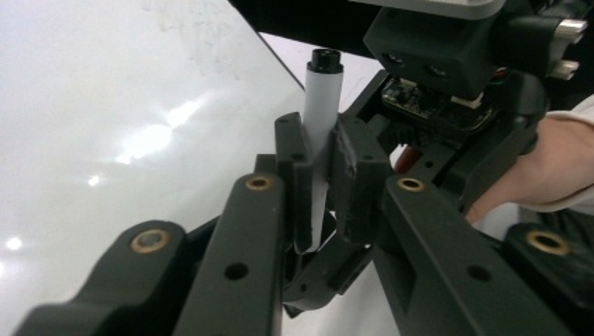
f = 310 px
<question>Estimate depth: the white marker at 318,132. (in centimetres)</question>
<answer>10.5</answer>
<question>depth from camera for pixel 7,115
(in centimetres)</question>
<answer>16.6</answer>
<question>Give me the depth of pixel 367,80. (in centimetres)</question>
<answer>42.6</answer>
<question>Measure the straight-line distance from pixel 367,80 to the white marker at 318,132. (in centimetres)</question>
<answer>35.2</answer>
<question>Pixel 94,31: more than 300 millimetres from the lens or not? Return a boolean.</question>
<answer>false</answer>
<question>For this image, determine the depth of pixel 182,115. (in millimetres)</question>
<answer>224</answer>
